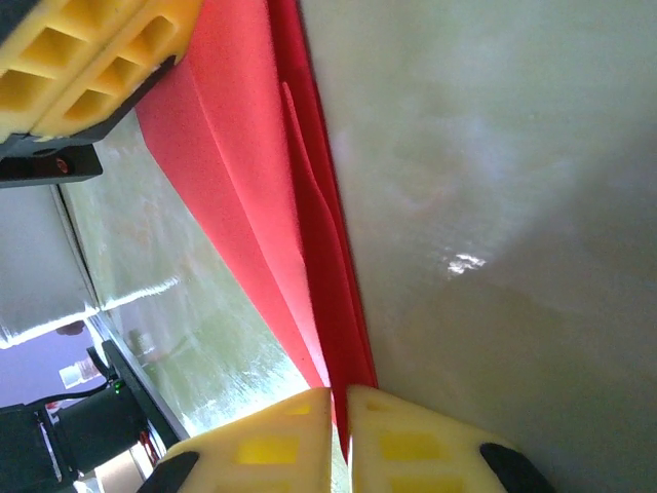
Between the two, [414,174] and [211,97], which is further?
[211,97]

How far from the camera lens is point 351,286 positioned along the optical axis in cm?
8.1

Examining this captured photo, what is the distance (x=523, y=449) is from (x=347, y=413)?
3.2 centimetres

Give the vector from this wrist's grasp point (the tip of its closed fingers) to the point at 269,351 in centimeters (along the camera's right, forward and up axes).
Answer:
(-2.1, 3.2, 0.4)

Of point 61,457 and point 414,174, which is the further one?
point 61,457

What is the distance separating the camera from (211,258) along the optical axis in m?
0.137

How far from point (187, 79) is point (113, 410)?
36.4cm

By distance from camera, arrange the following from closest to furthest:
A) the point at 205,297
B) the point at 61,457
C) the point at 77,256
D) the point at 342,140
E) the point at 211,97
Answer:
1. the point at 342,140
2. the point at 211,97
3. the point at 205,297
4. the point at 61,457
5. the point at 77,256

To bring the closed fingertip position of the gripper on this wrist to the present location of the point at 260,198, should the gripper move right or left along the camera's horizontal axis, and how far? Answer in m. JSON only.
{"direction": "left", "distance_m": 0.018}

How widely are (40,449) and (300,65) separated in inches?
15.84

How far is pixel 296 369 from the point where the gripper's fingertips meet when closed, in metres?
0.026

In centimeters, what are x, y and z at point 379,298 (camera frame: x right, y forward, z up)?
(0.9, 7.8, -1.0)

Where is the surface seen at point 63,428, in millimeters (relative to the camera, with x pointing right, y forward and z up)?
(-233, 343, -158)

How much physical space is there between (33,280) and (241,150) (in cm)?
39.9

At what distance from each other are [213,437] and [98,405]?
37.2 cm

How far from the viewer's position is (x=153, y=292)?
219 mm

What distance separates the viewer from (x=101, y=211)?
26.2 centimetres

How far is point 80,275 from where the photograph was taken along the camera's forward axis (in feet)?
1.356

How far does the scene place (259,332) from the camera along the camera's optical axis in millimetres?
127

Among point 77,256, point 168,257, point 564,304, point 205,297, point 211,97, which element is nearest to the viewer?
point 564,304

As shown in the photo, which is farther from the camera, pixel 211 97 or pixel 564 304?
pixel 211 97

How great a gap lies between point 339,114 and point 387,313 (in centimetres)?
3.8

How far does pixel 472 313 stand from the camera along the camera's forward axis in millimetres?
62

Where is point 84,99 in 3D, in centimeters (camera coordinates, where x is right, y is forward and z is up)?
(-5.9, 9.5, 3.5)

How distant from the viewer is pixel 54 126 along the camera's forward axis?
0.301 feet

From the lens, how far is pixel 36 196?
36.8 centimetres

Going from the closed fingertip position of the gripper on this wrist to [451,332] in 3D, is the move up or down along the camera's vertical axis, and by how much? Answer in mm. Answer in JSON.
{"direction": "up", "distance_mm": 22}
